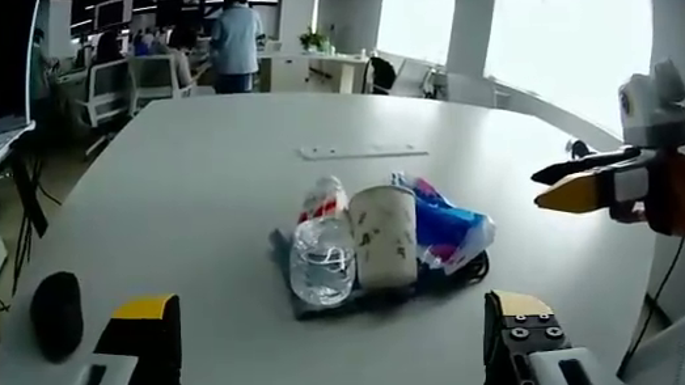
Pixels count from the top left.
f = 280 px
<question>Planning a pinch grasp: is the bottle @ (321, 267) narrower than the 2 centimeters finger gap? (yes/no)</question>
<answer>No</answer>
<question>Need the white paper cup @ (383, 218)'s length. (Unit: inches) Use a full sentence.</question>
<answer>The object referred to as the white paper cup @ (383, 218) is roughly 3.5 inches long.</answer>
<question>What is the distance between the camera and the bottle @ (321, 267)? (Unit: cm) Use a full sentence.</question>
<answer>From the viewpoint of this photo, the bottle @ (321, 267) is 23.2 centimeters away.</answer>
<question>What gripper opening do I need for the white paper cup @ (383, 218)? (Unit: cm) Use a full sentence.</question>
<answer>The white paper cup @ (383, 218) is roughly 5.2 centimeters across.</answer>
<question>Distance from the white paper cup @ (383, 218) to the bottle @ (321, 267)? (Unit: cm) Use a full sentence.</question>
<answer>The segment joining the bottle @ (321, 267) and the white paper cup @ (383, 218) has a length of 6.9 centimeters.</answer>
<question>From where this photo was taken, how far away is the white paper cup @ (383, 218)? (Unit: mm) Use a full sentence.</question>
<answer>The white paper cup @ (383, 218) has a depth from the camera of 236 millimeters.</answer>
